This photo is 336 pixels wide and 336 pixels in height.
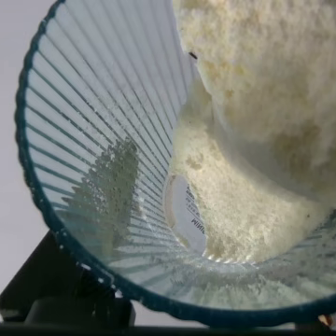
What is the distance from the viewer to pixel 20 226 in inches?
18.13

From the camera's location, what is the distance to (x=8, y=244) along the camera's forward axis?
0.473 meters

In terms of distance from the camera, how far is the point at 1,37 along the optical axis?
373 millimetres

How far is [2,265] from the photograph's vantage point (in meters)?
0.488
